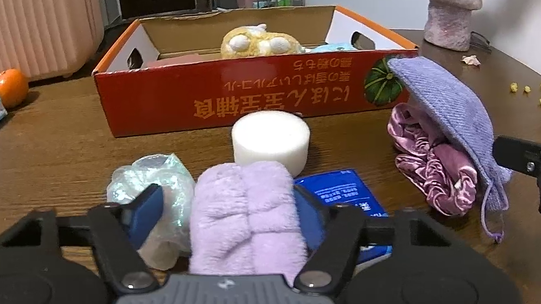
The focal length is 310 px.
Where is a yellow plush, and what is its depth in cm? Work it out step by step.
Pixel: (244, 42)
Edge pixels: (222, 43), (294, 38)
Span in pixels = sqrt((294 - 222)^2 + (43 - 38)^2) = 72 px
Real span ≈ 9.1 cm
Distance = focal length * real span / span in pixels = 310 * 9.1 / 72 = 39.2 cm
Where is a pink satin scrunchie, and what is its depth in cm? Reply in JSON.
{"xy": [445, 174], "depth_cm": 17.4}
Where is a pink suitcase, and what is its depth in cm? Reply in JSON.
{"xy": [24, 8], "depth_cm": 37.2}
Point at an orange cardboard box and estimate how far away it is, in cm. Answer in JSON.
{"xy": [205, 91], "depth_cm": 27.5}
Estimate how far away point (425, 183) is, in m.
0.18
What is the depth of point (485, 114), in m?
0.17
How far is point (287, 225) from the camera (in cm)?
12.0
